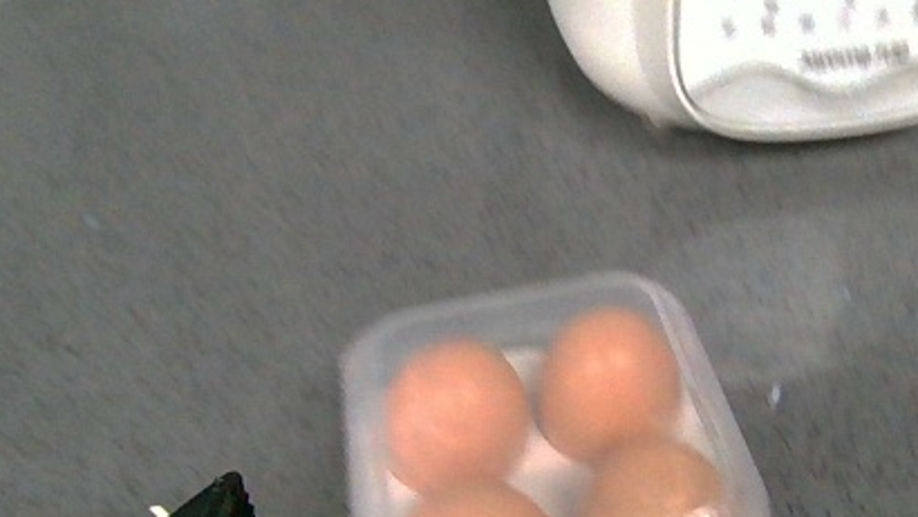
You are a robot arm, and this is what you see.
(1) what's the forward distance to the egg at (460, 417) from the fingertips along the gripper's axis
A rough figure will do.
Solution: The egg at (460, 417) is 0.10 m ahead.
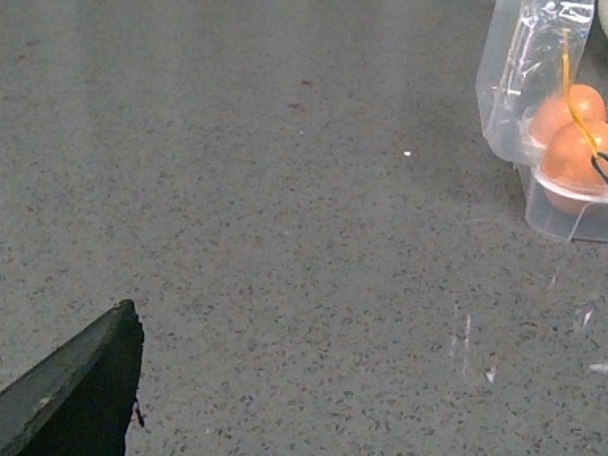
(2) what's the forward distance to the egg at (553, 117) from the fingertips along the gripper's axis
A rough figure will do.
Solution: The egg at (553, 117) is 0.24 m ahead.
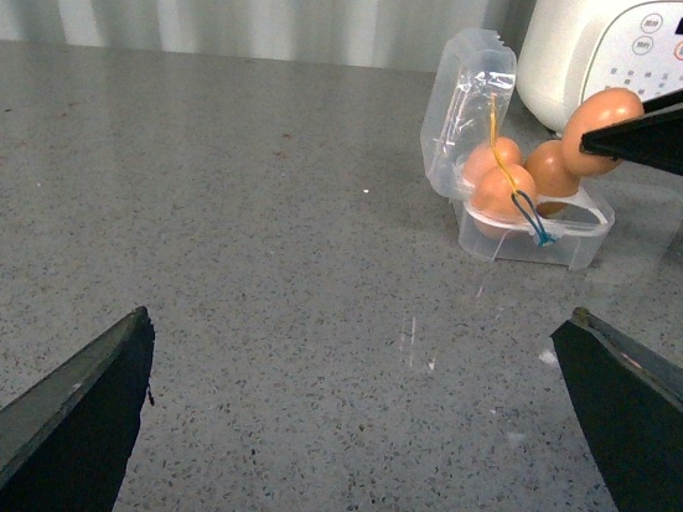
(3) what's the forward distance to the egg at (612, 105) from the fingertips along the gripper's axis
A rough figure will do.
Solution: The egg at (612, 105) is 0.20 m ahead.
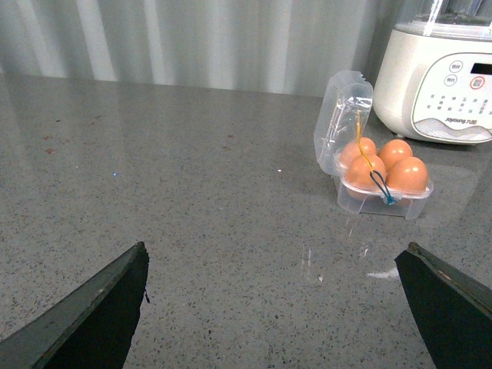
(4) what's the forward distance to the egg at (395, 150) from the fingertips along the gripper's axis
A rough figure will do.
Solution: The egg at (395, 150) is 0.26 m ahead.
